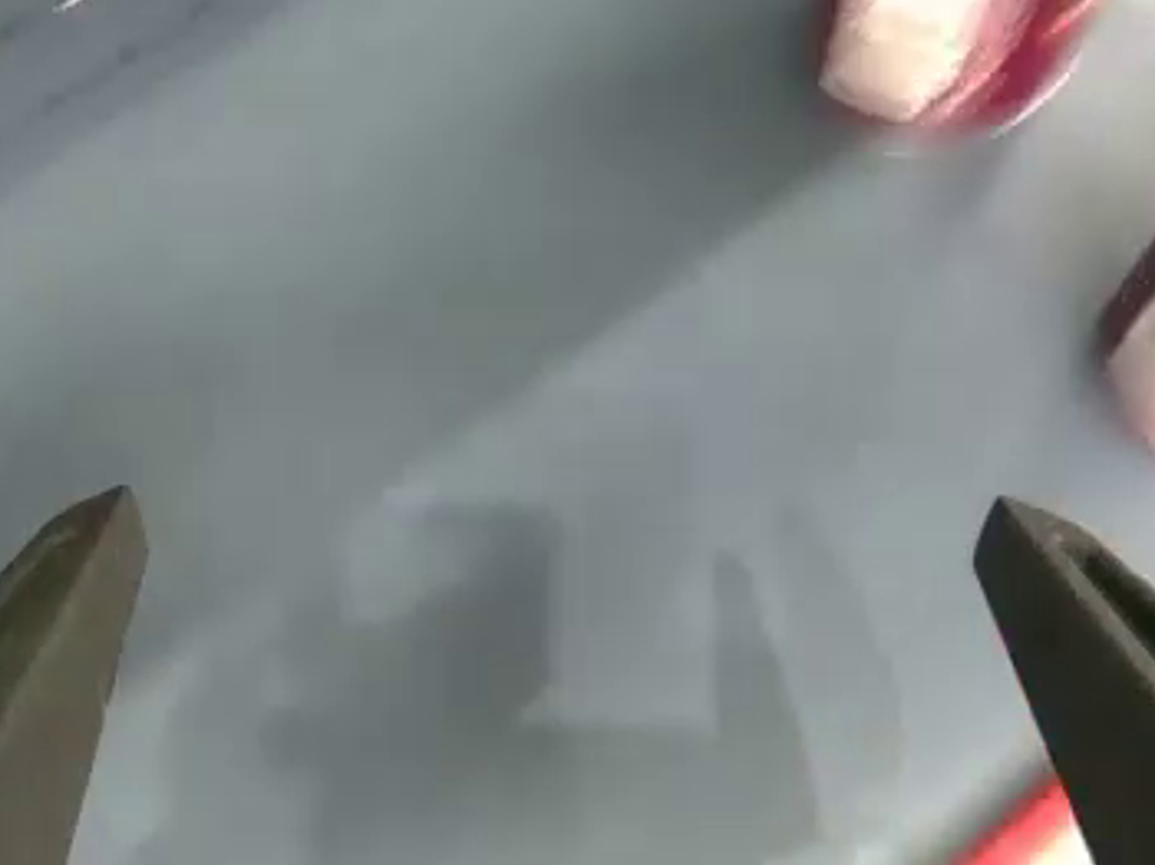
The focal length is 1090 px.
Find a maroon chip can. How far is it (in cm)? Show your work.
Location: (955, 34)
Endpoints: (829, 49), (1074, 49)
Apparent size = 1074 − 829 = 245 px
Real size ≈ 6.1 cm
Depth = focal length × real size / apparent size = 1090 × 6.1 / 245 = 27.1 cm
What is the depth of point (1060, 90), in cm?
28.8
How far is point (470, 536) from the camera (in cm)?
26.2
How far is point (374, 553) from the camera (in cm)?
26.3
